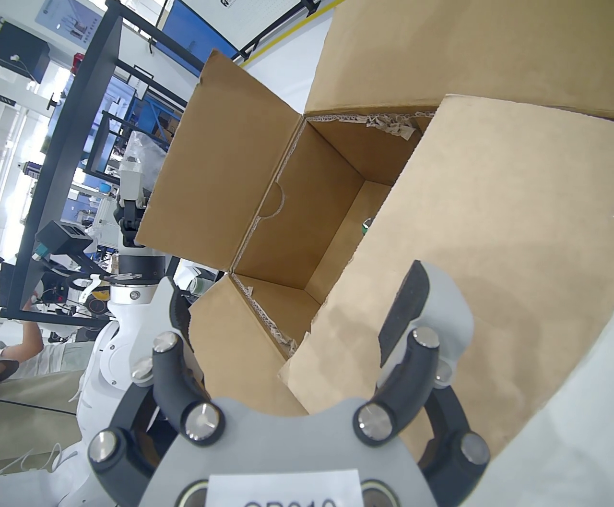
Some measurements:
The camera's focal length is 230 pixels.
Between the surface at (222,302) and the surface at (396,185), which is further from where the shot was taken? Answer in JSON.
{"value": "surface at (222,302)"}
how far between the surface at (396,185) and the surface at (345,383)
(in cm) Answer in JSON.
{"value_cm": 13.4}
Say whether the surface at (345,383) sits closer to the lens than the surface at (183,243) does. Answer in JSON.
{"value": true}
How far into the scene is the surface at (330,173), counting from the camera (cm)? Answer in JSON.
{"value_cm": 33.6}
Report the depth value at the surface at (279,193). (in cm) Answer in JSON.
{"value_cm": 31.0}
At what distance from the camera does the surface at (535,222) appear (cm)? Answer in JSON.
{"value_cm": 10.0}
